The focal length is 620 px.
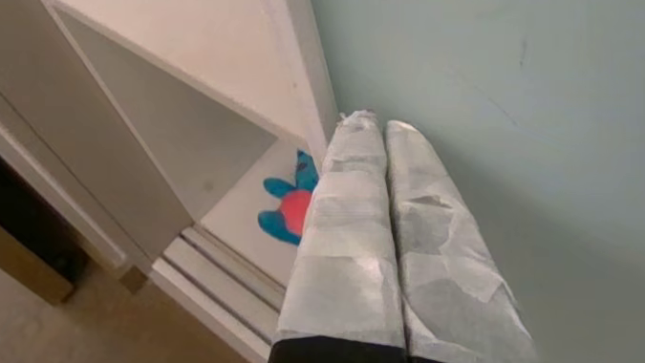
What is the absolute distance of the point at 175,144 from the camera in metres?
0.782

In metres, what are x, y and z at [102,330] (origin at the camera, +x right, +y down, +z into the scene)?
(-0.365, 0.248, 1.024)

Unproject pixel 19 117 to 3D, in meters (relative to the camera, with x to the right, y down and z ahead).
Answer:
(-0.309, -0.066, 0.624)

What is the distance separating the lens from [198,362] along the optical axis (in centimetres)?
94.9

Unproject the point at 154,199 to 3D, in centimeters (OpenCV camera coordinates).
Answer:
(-22.3, 2.3, 81.5)

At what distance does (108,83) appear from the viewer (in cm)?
65.2

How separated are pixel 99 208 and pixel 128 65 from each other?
0.670 feet

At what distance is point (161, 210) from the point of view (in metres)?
0.835

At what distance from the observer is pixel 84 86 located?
2.146 feet

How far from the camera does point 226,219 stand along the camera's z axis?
0.875m

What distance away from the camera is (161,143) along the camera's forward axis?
0.766 metres

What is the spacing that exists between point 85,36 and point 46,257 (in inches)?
17.36

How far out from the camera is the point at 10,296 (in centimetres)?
111.1

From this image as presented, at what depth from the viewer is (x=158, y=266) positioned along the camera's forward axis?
2.907 feet
